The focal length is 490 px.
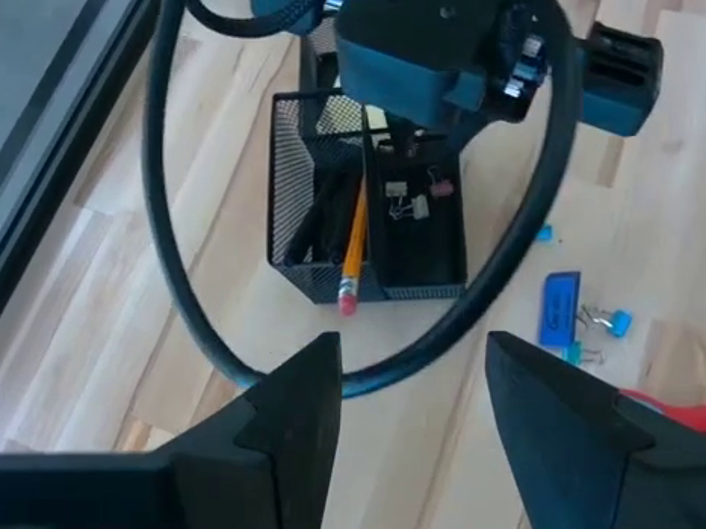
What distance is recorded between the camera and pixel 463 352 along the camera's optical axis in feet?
1.044

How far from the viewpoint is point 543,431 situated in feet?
0.251

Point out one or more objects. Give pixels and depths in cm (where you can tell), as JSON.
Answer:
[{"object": "organizer", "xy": [365, 203]}, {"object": "blue eraser-like block", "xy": [558, 310], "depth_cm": 30.3}]

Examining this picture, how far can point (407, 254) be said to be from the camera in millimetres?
340

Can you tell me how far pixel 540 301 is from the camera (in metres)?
0.317

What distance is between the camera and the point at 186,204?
0.387 m

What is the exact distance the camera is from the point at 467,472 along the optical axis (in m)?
0.298

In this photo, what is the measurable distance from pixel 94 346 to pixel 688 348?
0.407m

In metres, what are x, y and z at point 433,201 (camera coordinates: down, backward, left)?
(-0.045, -0.348, -0.057)

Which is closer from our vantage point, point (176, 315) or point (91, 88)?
point (176, 315)

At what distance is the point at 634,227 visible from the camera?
320mm

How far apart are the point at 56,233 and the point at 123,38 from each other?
0.178m

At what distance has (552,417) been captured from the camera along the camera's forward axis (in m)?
0.073

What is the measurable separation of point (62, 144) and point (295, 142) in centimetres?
22.6

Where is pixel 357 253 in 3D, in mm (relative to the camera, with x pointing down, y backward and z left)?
(-6, -281, -3)

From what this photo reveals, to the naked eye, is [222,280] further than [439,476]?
Yes

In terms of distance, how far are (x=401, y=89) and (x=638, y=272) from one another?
9.08 inches

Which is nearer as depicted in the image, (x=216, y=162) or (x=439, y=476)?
(x=439, y=476)
